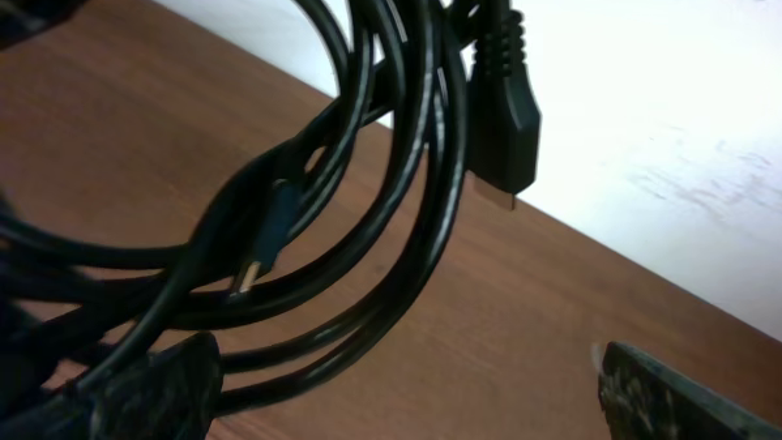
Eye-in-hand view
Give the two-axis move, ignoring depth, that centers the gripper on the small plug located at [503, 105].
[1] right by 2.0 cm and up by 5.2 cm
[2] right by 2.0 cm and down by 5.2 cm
[1]
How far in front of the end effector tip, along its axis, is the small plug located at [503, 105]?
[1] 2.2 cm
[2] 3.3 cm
[1]
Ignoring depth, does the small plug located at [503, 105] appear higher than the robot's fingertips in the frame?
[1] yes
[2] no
[1]
